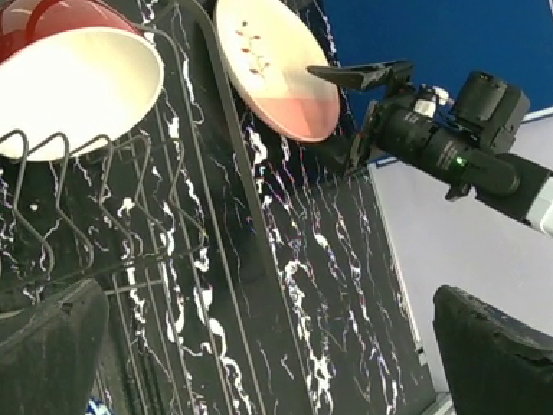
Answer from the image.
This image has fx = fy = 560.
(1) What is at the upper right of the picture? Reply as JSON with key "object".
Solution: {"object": "black robot arm with a gripper"}
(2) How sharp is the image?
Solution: Somewhat soft and grainy
(3) How far apart, point to point, are the rack @ (x=208, y=245) and point (x=270, y=90)?
Solution: 22.9 centimetres
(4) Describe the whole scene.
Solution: A wire rack stands on a black marble-patterned surface with white veins, with a red and cream bowl at its left. A black robot arm reaches in from the right towards a cream and pink dish with a small plant design. Dark gripper fingers show at the lower corners, and there are blue and pale surfaces behind the arm.
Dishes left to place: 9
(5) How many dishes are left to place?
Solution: There are 9 dishes left to place.
